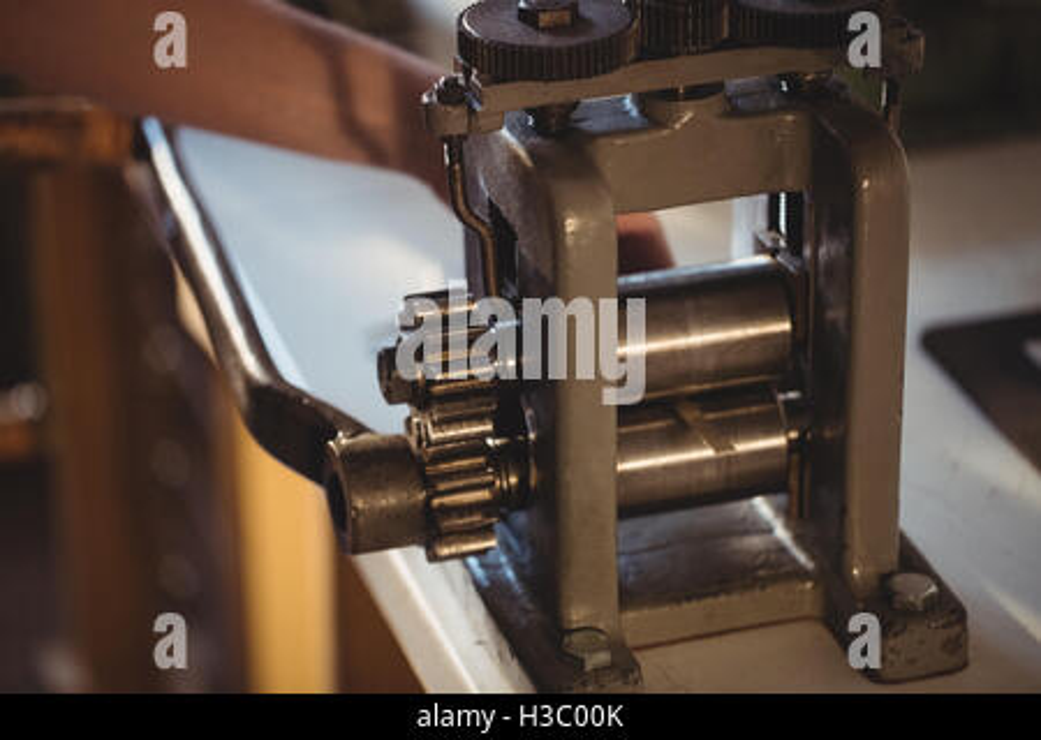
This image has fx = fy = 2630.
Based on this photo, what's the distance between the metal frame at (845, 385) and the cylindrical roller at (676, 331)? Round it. ~6 centimeters
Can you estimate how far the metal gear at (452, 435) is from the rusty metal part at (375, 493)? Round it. ~3 centimeters
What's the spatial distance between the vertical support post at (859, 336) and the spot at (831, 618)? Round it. ~11 centimeters
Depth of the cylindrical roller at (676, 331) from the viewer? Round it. ~91 centimeters
